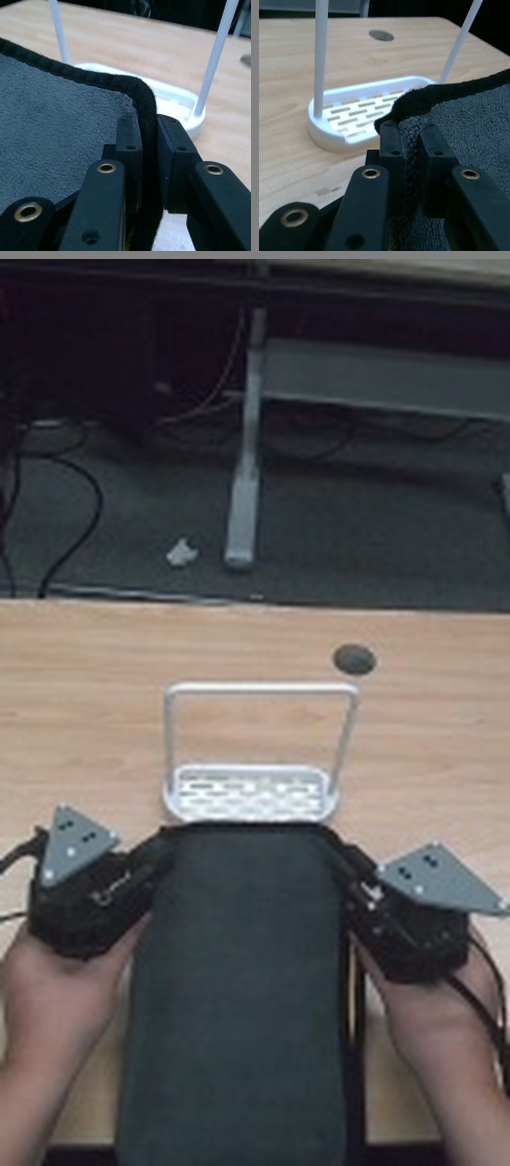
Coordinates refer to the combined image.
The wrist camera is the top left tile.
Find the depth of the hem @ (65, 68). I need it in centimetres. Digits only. 12.2
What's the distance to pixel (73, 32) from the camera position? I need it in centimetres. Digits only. 42.7
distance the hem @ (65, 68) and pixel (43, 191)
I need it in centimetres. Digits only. 6.3
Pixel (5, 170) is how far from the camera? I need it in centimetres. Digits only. 11.1
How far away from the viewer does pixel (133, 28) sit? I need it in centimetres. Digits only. 44.2
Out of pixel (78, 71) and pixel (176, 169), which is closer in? pixel (176, 169)
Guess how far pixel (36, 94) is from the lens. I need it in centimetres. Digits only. 12.2
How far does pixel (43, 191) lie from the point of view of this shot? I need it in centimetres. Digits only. 10.3
